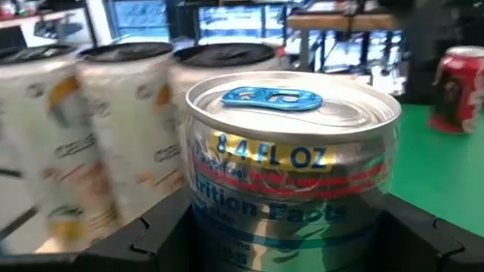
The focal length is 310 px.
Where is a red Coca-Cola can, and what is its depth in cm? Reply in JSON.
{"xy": [466, 68], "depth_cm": 44.7}
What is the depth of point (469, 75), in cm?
45.0
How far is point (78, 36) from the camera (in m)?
2.989
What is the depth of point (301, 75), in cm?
9.6
